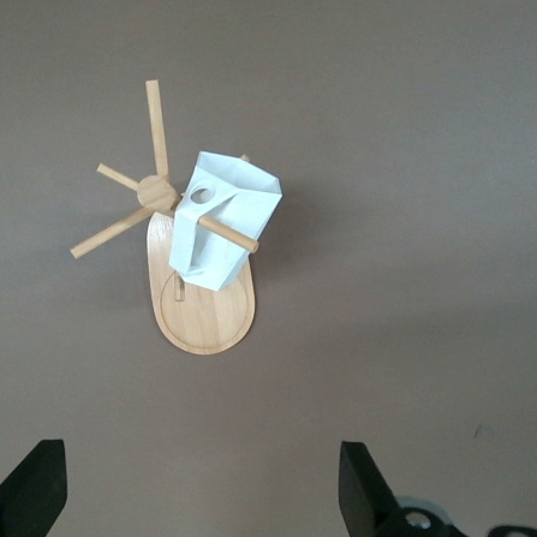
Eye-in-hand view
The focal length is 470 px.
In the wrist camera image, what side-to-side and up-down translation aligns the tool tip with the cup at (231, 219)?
0.9 centimetres to the right, then 10.3 centimetres up.

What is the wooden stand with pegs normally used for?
Hanging mugs or cups

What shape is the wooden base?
An elongated oval

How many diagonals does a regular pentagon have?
Five

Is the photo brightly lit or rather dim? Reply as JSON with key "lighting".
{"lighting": "rather dim"}

